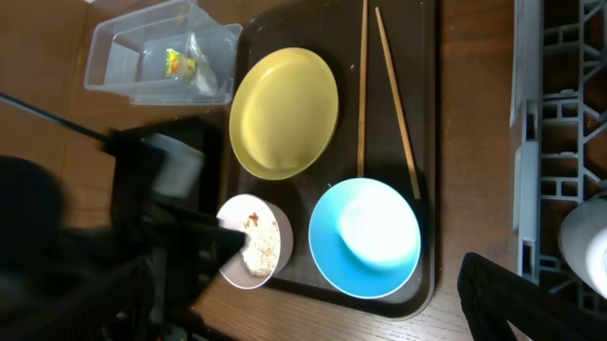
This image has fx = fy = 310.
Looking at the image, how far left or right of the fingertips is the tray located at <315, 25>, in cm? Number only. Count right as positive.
2

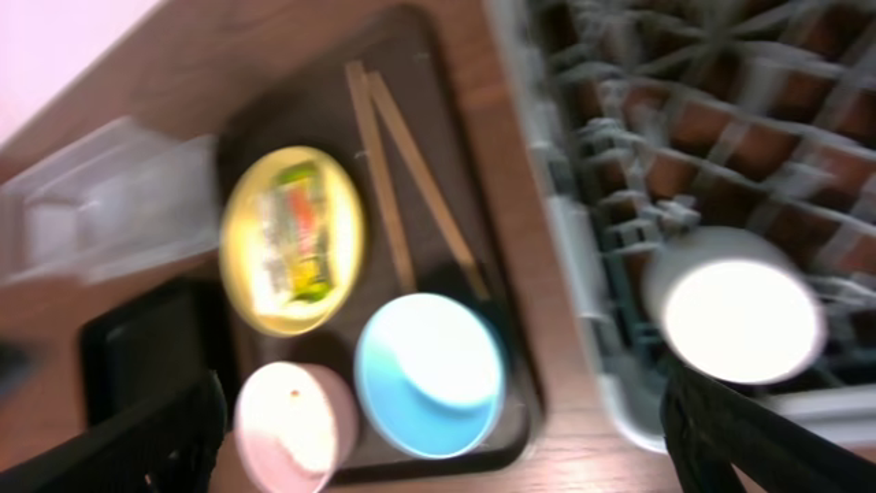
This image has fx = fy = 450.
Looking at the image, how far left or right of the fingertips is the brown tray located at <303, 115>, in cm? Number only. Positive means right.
-14

